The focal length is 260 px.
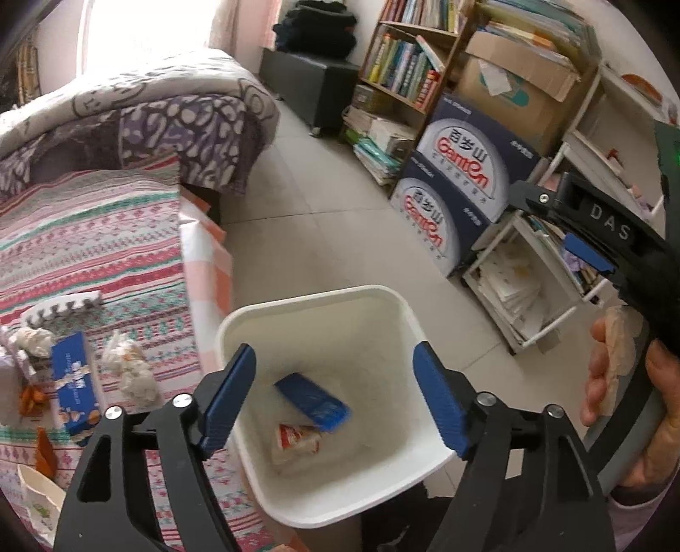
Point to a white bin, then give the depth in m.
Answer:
(395, 297), 0.318 m

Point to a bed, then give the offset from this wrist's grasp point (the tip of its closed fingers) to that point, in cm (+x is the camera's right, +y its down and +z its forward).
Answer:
[140,123], offset (-38.5, -34.9, 21.0)

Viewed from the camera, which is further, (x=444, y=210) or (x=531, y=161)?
(x=444, y=210)

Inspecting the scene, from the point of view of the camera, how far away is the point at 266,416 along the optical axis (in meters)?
0.375

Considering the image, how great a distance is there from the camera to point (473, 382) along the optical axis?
57.4 centimetres

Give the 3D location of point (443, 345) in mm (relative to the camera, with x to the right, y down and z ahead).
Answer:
(279, 165, 623)

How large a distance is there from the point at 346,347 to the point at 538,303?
0.712m

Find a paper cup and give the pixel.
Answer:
(33, 497)

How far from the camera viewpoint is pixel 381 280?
0.699m

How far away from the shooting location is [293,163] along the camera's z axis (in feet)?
3.160

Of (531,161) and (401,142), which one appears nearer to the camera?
(531,161)

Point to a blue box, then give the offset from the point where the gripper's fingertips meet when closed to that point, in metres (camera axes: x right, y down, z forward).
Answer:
(312, 401), offset (-0.034, 0.153, 0.246)

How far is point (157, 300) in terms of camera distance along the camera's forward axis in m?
0.231

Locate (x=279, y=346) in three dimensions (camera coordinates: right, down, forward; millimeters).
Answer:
(-70, 83, 321)

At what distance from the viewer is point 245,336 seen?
26.3cm

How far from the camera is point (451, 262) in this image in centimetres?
74.0

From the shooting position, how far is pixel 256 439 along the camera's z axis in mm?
358

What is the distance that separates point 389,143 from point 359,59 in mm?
997

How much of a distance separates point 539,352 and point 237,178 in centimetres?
106.5

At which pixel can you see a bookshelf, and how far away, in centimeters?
(404, 63), 72.6 centimeters

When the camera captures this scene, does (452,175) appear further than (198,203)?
Yes

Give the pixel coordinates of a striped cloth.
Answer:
[85,237]

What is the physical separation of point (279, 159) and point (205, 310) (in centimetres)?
88.1
